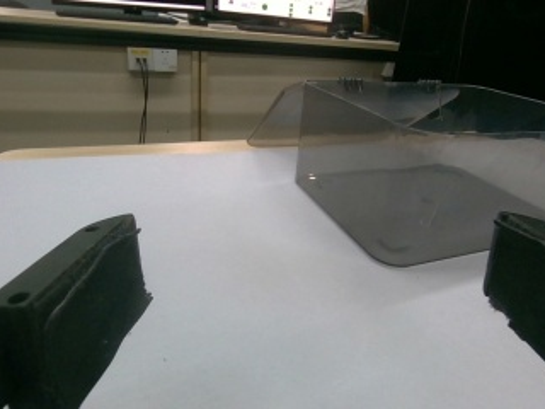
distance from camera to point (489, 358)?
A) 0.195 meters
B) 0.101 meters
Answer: A
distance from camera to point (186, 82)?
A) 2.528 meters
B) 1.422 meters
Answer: B
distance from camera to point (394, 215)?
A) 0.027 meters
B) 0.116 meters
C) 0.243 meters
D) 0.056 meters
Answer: C
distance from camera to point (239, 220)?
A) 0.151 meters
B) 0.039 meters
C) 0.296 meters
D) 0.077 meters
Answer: C
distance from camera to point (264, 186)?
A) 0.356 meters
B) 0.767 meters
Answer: A
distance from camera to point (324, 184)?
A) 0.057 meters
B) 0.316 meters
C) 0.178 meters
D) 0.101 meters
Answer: B
